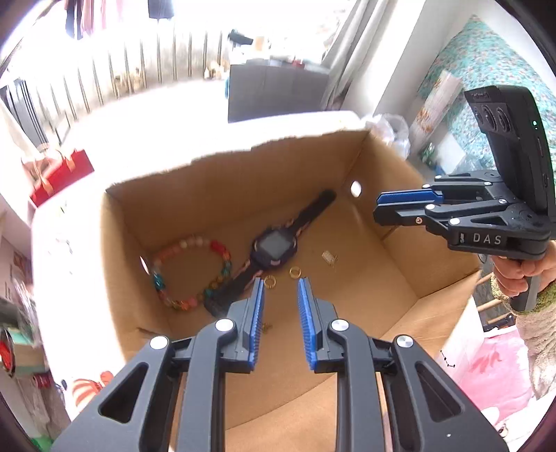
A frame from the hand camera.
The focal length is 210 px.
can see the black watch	Yep
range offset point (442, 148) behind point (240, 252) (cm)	100.4
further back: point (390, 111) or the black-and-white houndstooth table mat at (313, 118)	Not found
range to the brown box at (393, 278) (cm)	24.2
